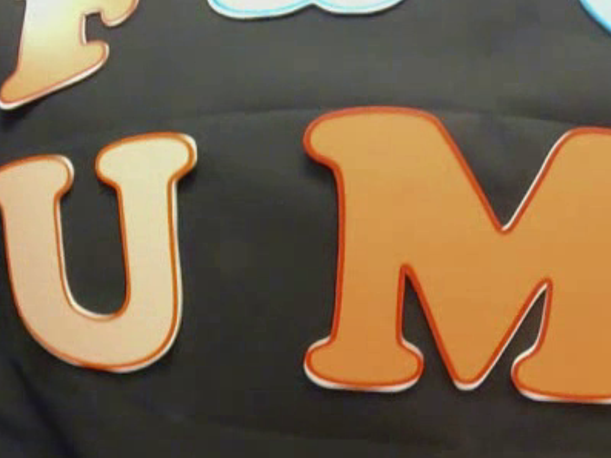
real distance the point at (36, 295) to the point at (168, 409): 10 inches.
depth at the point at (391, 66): 19 inches.
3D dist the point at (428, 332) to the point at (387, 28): 14 inches.
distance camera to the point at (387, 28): 19 inches.
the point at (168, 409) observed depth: 21 inches.
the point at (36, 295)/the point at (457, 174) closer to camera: The point at (457, 174).
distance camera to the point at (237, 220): 20 inches.
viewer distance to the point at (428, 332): 18 inches.
